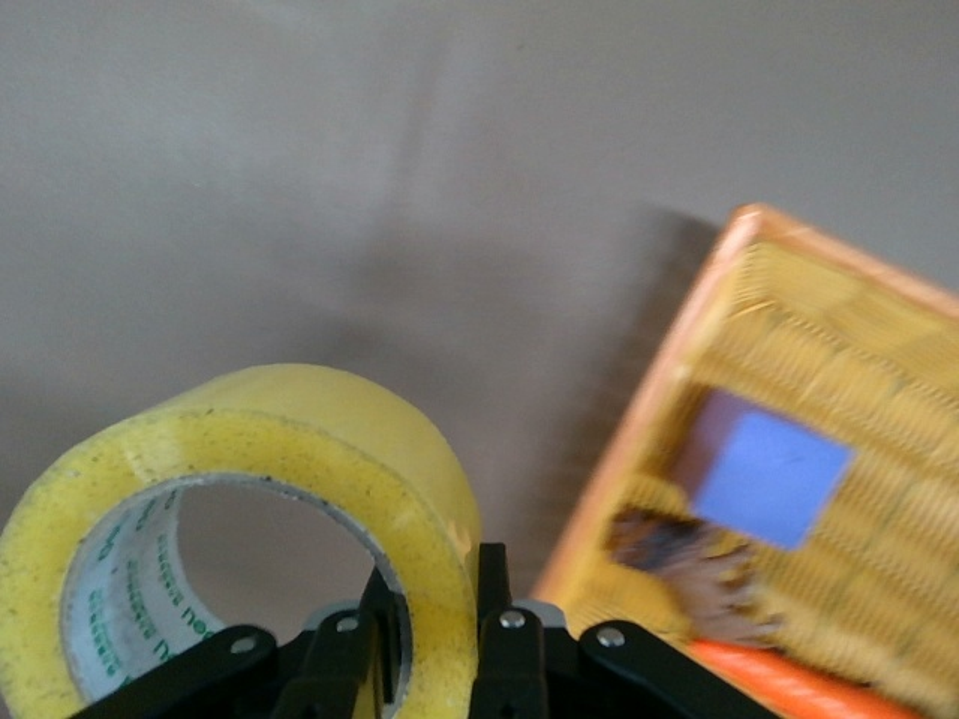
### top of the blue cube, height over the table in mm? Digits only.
64

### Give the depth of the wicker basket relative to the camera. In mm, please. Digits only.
336

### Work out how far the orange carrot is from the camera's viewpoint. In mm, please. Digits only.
351

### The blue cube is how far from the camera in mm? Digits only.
296

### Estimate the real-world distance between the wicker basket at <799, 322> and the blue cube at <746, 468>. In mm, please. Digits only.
100

